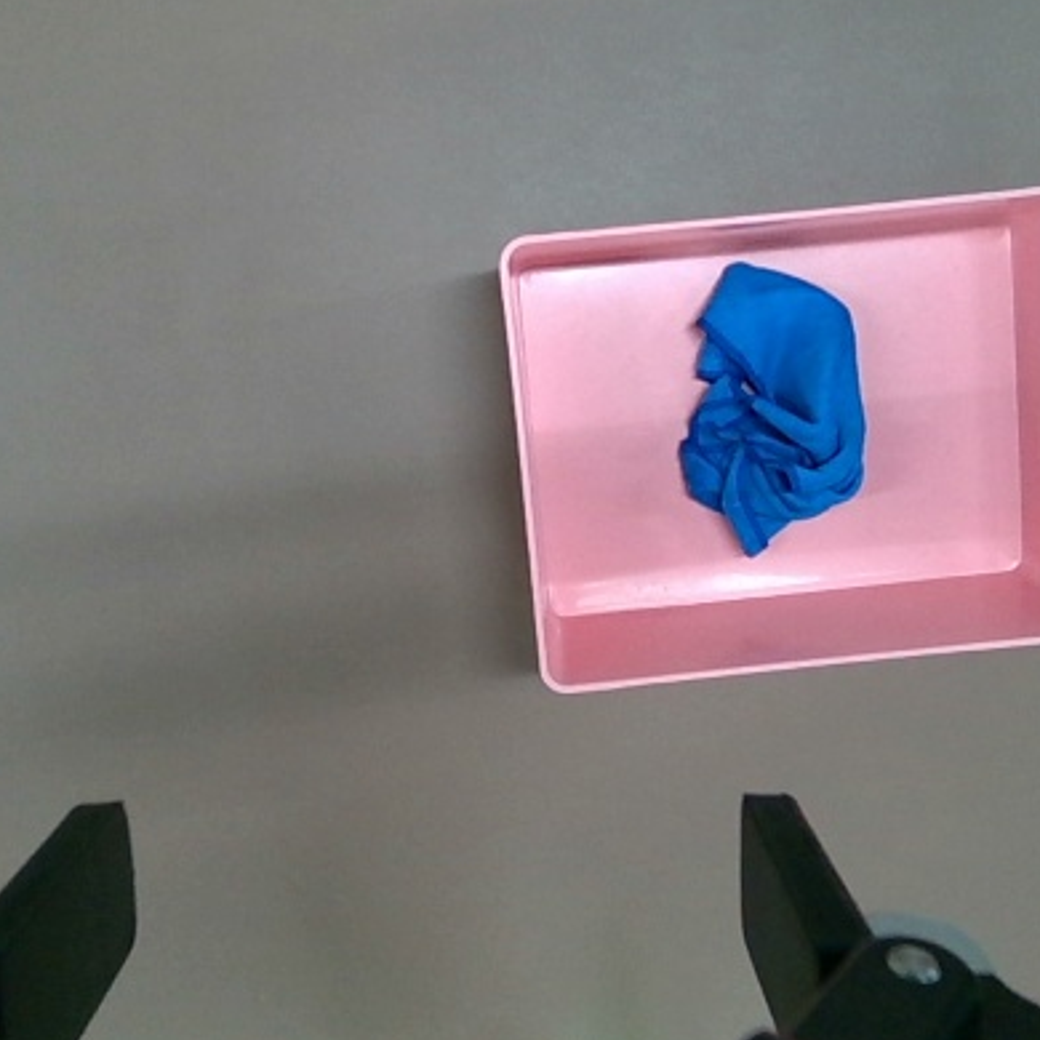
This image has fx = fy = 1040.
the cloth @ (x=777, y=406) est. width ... 0.094 m.
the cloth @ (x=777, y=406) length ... 0.162 m.
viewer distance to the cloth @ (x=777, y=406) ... 0.592 m.
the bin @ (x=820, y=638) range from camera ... 0.589 m.
